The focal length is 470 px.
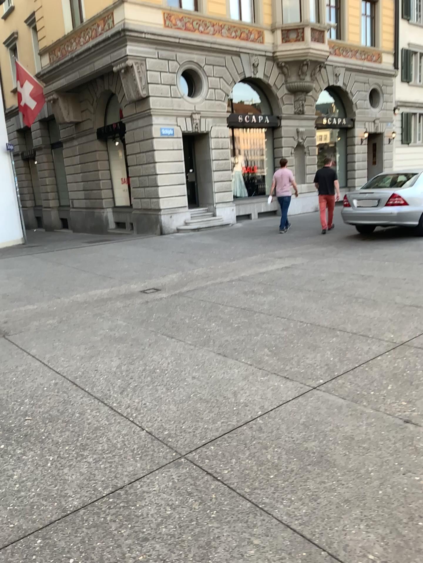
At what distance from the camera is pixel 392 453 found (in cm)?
240

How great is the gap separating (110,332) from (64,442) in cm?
214

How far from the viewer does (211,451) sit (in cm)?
255

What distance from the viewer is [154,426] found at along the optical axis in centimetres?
286

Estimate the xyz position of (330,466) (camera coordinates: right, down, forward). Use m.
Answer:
(0.59, 0.93, 2.34)

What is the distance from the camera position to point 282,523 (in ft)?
6.51

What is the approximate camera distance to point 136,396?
331 cm

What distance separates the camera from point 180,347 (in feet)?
14.0

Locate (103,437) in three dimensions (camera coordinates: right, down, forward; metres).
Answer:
(-0.64, 0.94, 2.78)

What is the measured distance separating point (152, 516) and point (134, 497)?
0.18 m

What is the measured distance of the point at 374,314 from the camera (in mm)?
4680

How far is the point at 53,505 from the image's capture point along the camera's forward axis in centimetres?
223

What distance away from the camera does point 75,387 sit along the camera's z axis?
3564 millimetres

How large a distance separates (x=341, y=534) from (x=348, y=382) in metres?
1.46

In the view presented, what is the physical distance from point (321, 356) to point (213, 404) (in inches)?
44.4

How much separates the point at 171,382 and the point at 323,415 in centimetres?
118

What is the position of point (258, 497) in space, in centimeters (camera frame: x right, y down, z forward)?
(21, 100, 215)
